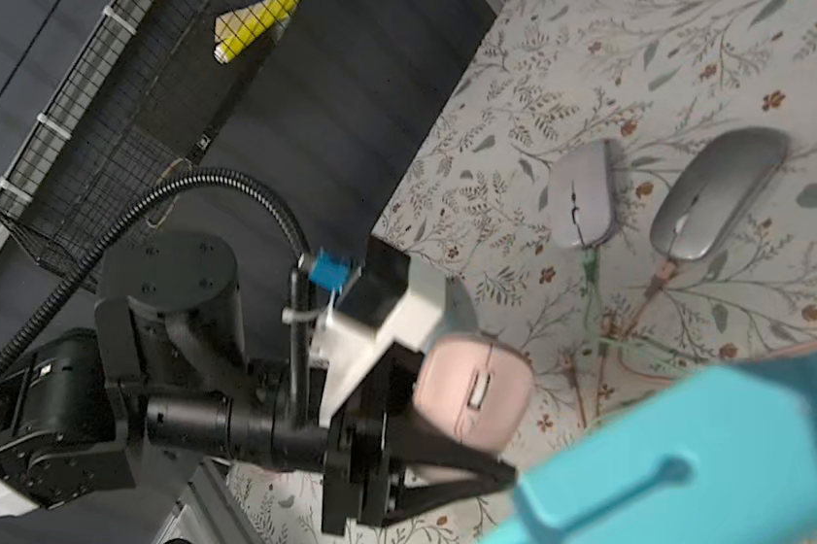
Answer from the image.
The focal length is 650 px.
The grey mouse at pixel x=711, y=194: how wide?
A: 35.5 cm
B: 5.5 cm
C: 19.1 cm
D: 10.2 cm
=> B
